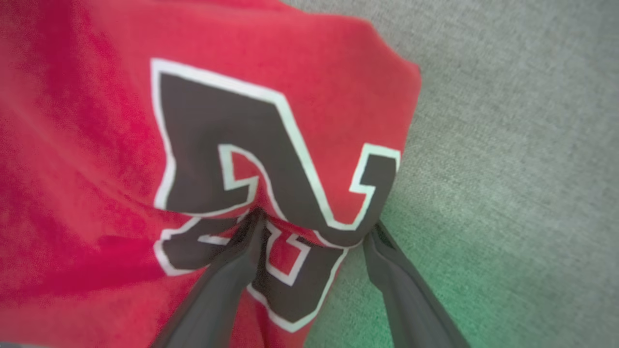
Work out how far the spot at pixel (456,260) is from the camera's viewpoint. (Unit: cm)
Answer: Approx. 8.5 cm.
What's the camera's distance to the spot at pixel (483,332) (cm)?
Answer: Approx. 8.4 cm.
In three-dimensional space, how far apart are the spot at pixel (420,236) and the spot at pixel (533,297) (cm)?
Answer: Approx. 4.7 cm.
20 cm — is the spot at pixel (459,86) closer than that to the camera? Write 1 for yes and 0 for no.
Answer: 1
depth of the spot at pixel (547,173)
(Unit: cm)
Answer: Approx. 8.4 cm.
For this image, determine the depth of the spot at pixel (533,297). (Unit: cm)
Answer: Approx. 8.3 cm.
